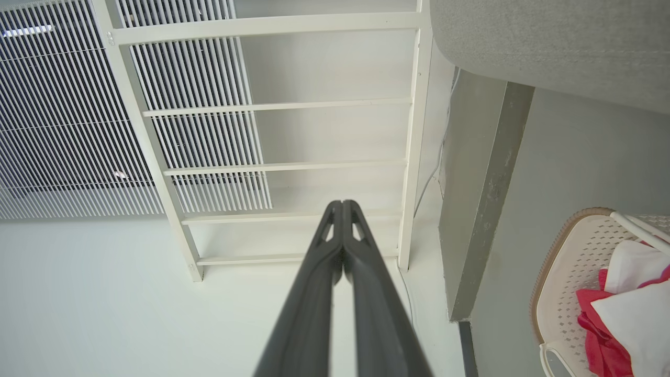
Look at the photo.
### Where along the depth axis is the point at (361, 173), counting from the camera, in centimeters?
109.7 cm

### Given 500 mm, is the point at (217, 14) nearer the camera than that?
No

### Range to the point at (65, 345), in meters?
0.973 m

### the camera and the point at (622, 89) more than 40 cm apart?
No

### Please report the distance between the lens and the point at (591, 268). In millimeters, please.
403 mm

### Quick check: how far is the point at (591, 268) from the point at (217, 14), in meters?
1.044 m

